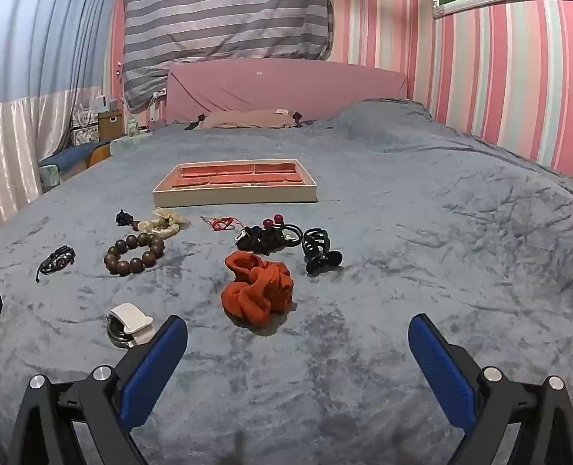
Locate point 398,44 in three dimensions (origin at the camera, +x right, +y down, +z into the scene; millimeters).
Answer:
(969, -1679, 1792)

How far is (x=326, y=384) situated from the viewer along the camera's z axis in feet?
0.627

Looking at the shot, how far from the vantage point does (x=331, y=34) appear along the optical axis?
68.59 inches

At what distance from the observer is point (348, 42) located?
1.808m

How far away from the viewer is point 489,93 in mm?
1005

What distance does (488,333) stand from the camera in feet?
0.734

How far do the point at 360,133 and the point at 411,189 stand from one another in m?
0.831

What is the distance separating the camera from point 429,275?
0.330 meters

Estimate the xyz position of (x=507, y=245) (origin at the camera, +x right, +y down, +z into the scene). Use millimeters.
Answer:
(392, 20, 360)

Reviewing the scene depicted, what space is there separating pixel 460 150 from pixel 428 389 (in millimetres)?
747

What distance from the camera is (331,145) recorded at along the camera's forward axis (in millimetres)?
1170

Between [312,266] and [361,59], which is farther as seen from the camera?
[361,59]

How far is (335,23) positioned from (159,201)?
2183 millimetres

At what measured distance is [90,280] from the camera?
28.6 centimetres

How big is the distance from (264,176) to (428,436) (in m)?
0.652

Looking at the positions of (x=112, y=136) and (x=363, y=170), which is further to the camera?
(x=112, y=136)

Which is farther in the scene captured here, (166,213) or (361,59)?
(361,59)
